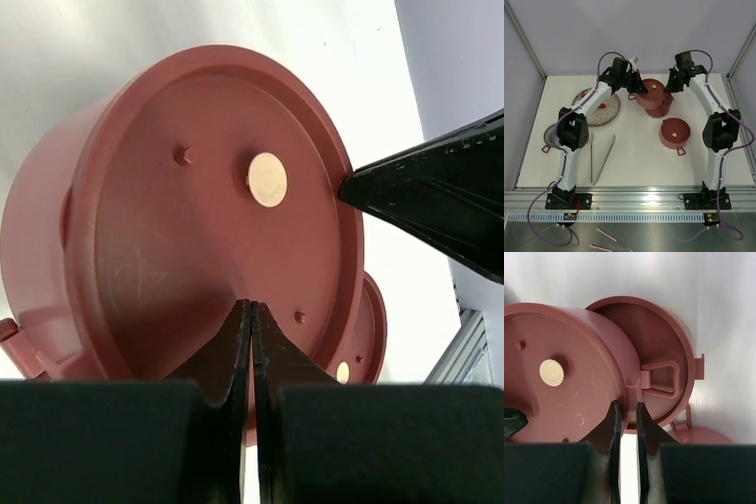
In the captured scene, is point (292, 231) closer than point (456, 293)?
Yes

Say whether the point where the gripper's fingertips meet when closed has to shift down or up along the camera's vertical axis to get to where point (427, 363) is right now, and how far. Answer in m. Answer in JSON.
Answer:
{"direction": "down", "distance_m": 0.150}

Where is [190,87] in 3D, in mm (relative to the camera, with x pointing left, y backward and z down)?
(21, -142, -57)

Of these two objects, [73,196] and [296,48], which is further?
[296,48]

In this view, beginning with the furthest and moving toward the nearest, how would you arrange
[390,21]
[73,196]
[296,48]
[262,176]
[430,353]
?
[430,353], [390,21], [296,48], [262,176], [73,196]

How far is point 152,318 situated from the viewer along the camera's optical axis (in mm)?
129

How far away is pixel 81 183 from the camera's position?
10.5 centimetres

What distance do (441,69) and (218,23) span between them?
390 mm

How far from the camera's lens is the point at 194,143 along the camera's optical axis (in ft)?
0.468

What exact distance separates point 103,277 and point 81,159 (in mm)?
33

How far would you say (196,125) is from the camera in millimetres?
143

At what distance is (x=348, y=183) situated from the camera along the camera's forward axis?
19.3 centimetres

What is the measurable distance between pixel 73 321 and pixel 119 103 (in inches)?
2.38

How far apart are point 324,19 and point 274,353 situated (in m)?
0.426

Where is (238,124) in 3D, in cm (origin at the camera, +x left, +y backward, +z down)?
(0.5, -15.8, -4.9)

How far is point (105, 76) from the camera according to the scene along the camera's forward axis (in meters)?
0.281

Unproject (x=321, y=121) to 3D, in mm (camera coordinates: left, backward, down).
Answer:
(-31, -184, -59)

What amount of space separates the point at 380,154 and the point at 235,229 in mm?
398

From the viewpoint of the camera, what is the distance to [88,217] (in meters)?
0.106

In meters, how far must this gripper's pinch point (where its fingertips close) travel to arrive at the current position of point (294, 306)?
0.038

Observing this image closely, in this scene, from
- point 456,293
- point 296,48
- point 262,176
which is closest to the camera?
point 262,176

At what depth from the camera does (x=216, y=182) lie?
0.491 ft

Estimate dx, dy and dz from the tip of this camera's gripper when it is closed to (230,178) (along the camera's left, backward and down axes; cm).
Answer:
(0.9, -0.5, -4.8)

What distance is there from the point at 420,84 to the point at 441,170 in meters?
0.467

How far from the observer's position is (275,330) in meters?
0.110

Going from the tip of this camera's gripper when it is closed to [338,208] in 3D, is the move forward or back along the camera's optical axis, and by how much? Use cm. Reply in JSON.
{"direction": "forward", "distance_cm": 5.8}

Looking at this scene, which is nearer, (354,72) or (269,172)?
(269,172)
